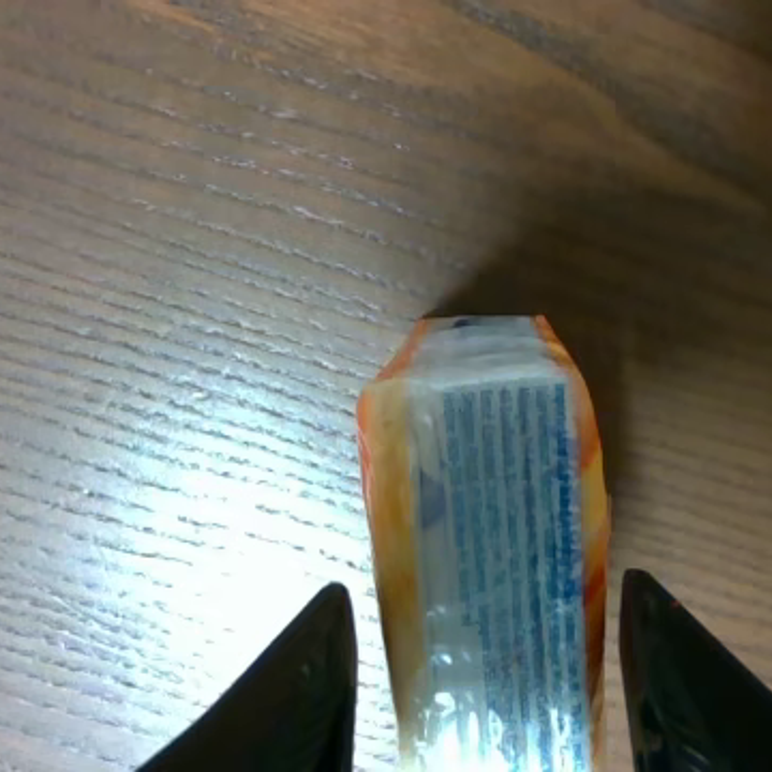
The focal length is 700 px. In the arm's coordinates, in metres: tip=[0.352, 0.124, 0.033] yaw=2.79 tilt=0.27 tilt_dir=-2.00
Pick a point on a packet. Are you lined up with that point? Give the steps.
Packet: pixel (481, 449)
Going straight down, the gripper lands at: (470, 638)
Error right in the picture ~ 0.001 m
Error up in the picture ~ 0.029 m
Picture right, in the arm's axes = (cos(yaw), sin(yaw)) = (cos(2.79), sin(2.79)) = (-0.939, 0.344)
Picture up, in the arm's axes = (-sin(yaw), cos(yaw)) = (-0.344, -0.939)
Move = error right * picture right + error up * picture up = 0.001 * (-0.939, 0.344) + 0.029 * (-0.344, -0.939) = (-0.011, -0.027) m
New position = tip + move = (0.352, 0.124) + (-0.011, -0.027) = (0.341, 0.097) m
Length of the move = sqrt((-0.011)**2 + (-0.027)**2) = 0.029 m
Lined up (within 0.02 m)? 0.029 >= 0.02, so no
